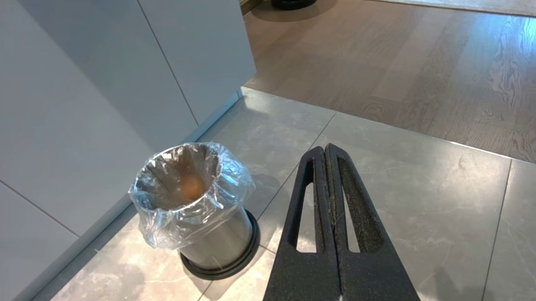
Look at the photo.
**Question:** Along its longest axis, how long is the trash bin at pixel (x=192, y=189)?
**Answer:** 349 mm.

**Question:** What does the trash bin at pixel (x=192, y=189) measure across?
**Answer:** 214 mm.

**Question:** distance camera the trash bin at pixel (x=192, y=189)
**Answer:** 749 mm.

